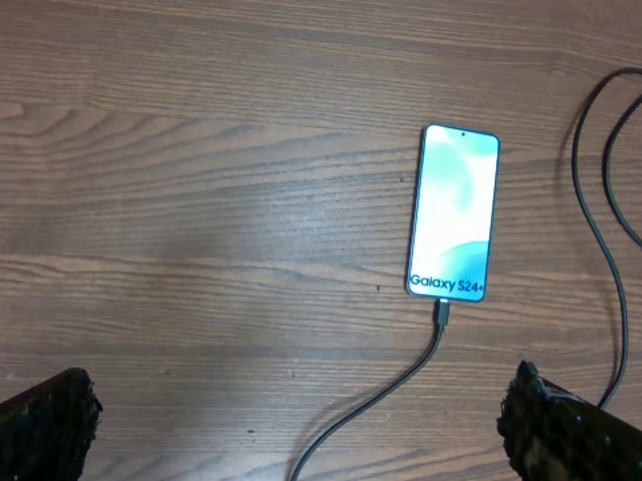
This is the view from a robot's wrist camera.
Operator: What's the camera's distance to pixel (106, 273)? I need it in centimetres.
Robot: 35.3
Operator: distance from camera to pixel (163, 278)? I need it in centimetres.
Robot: 36.1
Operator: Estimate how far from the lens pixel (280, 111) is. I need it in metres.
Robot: 0.385
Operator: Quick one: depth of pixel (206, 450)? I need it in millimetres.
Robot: 361
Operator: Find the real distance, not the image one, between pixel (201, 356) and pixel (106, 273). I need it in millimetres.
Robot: 105
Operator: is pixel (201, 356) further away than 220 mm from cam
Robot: Yes
